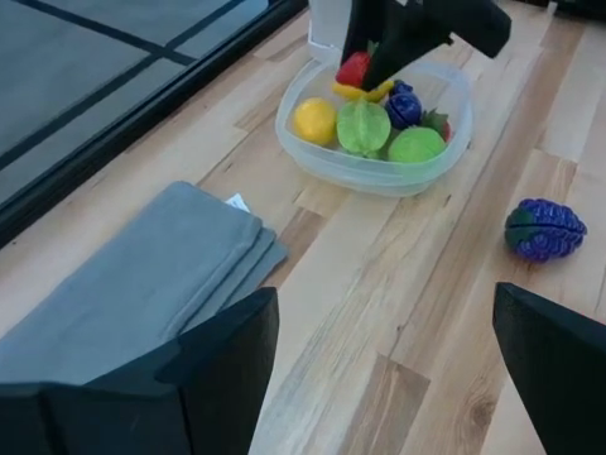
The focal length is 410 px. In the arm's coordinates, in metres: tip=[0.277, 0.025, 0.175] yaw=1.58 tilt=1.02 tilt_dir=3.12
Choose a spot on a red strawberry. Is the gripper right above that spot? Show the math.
Red strawberry: at (354, 68)
Where the gripper would land: (351, 447)
Gap right in the picture ≈ 0.001 m
Gap up in the picture ≈ 0.279 m
Picture right, in the arm's axes = (cos(yaw), sin(yaw)) = (cos(1.58), sin(1.58)) = (-0.009, 1.000)
Picture up, in the arm's axes = (-sin(yaw), cos(yaw)) = (-1.000, -0.009)
Move = gap right × picture right + gap up × picture up = 0.001 × (-0.009, 1.000) + 0.279 × (-1.000, -0.009) = (-0.279, -0.002) m
Target = tip + move = (0.277, 0.025) + (-0.279, -0.002) = (-0.002, 0.023) m
Distance to move = √((-0.279)² + (-0.002)²) = 0.279 m
Lined up (within 0.02 m)? 0.279 ≥ 0.02, so no
